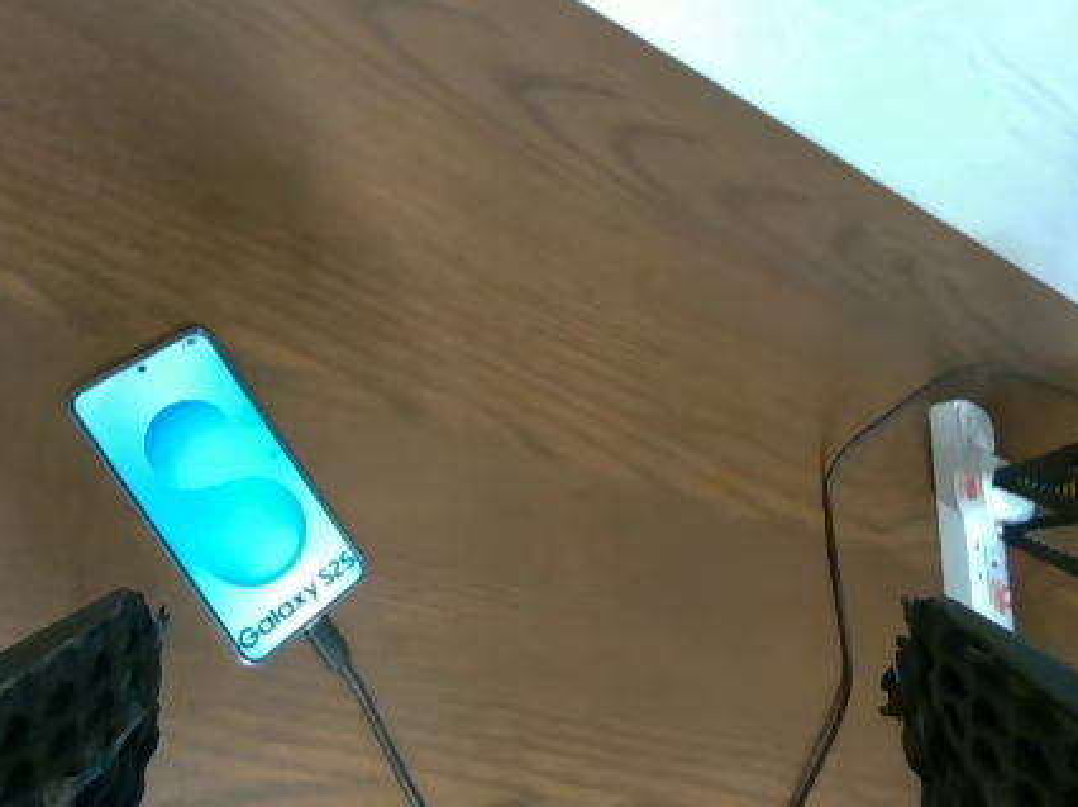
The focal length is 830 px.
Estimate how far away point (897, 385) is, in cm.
70.2
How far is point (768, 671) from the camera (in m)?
0.535
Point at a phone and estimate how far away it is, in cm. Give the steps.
Position in the image: (168, 413)
Endpoints: (131, 360), (310, 621)
Apparent span = √((310 − 131)² + (621 − 360)²) = 316 px
Actual span ≈ 14.6 cm
Depth = focal length × actual span / apparent span = 830 × 14.6 / 316 = 38.3 cm
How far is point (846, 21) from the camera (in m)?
0.609
